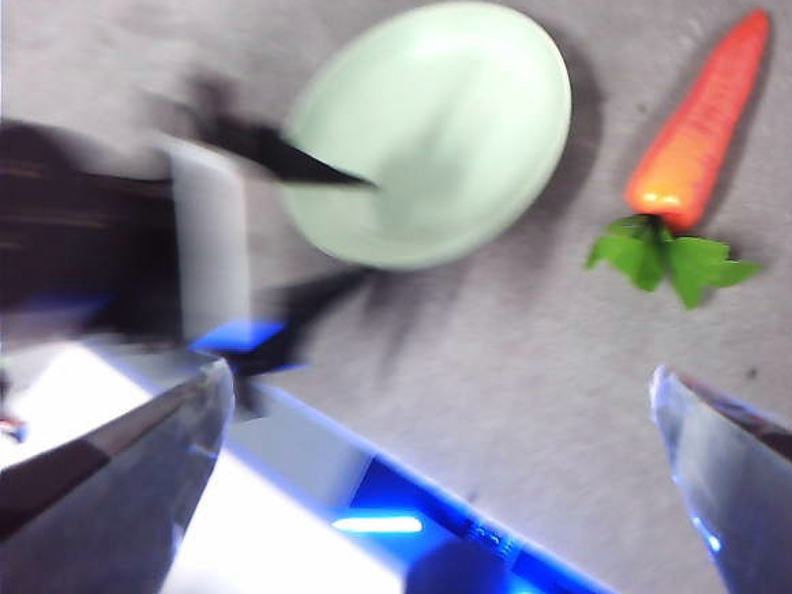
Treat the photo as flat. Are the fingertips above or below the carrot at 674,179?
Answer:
below
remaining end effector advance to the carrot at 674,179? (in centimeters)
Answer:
19.5
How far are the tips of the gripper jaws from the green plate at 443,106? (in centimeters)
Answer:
32.2
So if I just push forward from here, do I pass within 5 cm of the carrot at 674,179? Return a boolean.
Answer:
false
